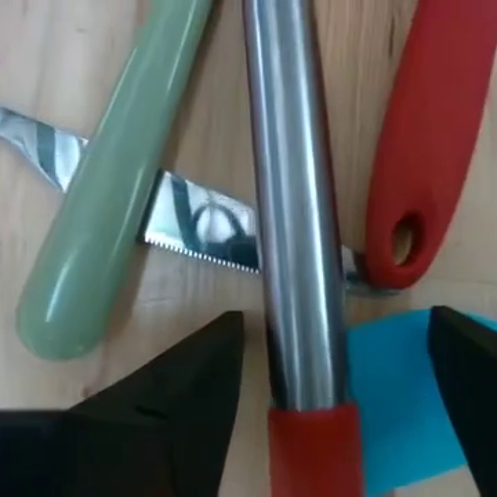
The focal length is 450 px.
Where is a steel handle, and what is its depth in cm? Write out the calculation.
Location: (290, 207)
Opposite edges: (259, 250), (339, 246)
Size in the image = √((339 − 259)² + (250 − 246)²) = 80 px
Actual size ≈ 1.7 cm
Depth = focal length × actual size / size in the image = 450 × 1.7 / 80 = 9.6 cm
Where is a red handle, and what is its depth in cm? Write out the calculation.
Location: (430, 137)
Opposite edges: (383, 129), (473, 152)
Size in the image = √((473 − 383)² + (152 − 129)²) = 93 px
Actual size ≈ 2.2 cm
Depth = focal length × actual size / size in the image = 450 × 2.2 / 93 = 10.6 cm
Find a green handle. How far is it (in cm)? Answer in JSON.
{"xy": [119, 195], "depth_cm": 10.5}
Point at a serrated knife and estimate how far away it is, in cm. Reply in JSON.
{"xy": [189, 227], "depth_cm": 10.9}
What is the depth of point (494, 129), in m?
0.117
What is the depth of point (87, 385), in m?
0.109
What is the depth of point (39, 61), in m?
0.111
